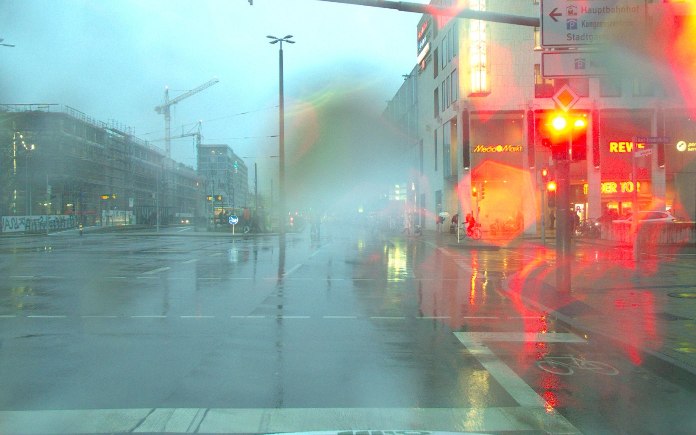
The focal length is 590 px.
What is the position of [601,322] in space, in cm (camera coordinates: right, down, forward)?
(349, 146, 825)

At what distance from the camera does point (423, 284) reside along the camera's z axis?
56949mm

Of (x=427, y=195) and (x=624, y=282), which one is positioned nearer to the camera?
(x=624, y=282)

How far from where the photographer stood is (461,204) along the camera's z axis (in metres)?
46.0

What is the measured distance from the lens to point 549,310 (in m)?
9.44

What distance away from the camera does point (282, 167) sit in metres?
46.3

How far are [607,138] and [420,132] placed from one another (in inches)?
774

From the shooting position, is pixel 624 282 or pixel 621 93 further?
pixel 621 93

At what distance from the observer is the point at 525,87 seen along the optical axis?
37.8ft

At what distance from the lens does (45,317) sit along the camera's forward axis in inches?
330

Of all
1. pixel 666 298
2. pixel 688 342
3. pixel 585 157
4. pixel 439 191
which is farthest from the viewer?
pixel 439 191

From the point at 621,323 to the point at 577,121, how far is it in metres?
44.7

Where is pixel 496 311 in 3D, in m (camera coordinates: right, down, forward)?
(2.25, 1.47, 9.20)

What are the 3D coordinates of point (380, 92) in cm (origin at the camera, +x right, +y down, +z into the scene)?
(261, -1116, 5643)

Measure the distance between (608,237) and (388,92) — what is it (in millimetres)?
32486

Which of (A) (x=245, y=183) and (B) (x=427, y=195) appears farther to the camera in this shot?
(B) (x=427, y=195)

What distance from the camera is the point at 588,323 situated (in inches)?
324

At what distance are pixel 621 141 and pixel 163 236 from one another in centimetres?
3519

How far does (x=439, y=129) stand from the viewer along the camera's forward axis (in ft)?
174

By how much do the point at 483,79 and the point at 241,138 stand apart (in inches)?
1182

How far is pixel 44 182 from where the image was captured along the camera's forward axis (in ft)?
151

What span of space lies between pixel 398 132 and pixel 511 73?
45877 millimetres

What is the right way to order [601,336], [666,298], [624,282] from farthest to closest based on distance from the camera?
[624,282]
[666,298]
[601,336]
